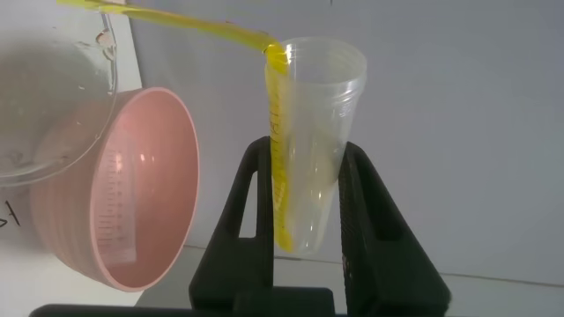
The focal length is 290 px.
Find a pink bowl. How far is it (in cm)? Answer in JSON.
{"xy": [123, 190], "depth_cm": 24.6}
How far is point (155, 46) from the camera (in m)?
0.285
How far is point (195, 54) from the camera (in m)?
0.286
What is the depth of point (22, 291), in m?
0.192
